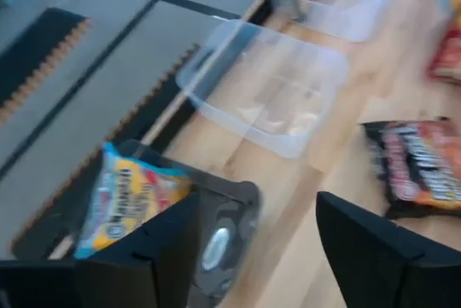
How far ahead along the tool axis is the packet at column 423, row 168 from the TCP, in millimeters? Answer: 200 mm
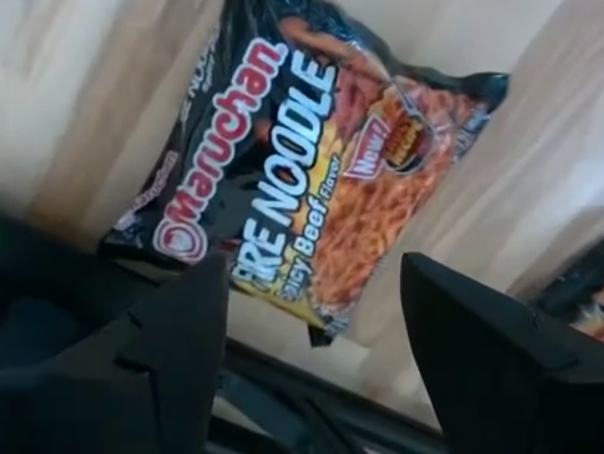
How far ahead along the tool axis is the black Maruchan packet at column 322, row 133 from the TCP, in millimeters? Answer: 76 mm
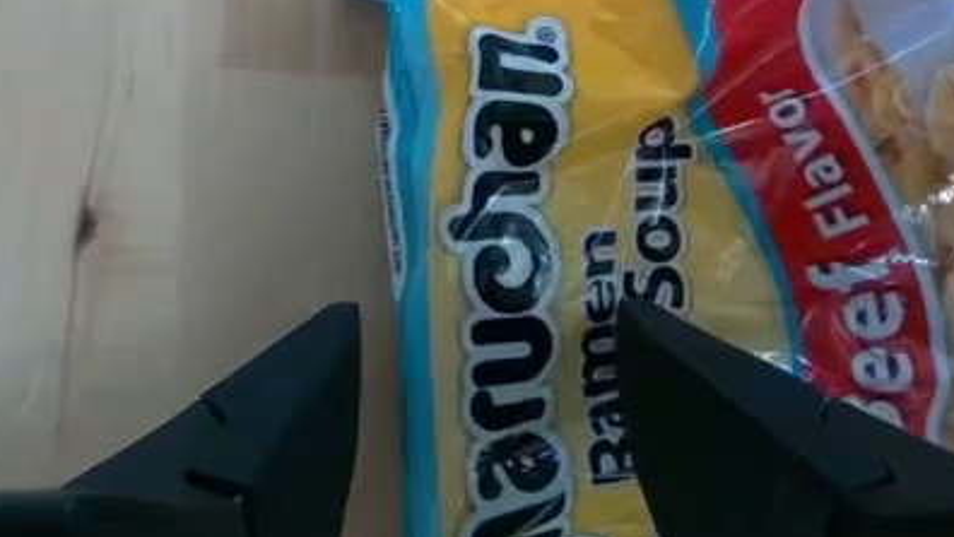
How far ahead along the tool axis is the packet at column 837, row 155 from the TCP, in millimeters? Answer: 10 mm
